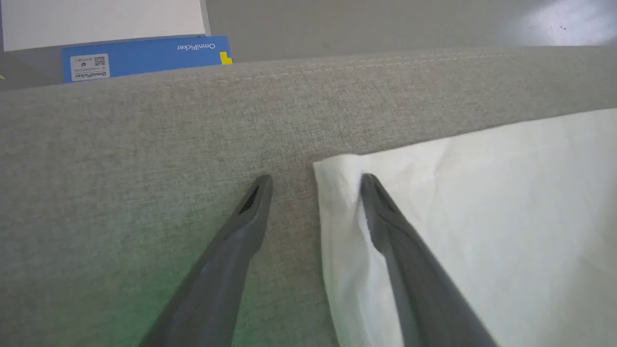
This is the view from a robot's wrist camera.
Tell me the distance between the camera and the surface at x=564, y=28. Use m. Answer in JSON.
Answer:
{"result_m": 0.679}
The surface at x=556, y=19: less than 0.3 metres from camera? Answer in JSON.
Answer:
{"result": false}
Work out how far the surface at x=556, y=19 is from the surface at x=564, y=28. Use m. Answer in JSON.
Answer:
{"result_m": 0.043}
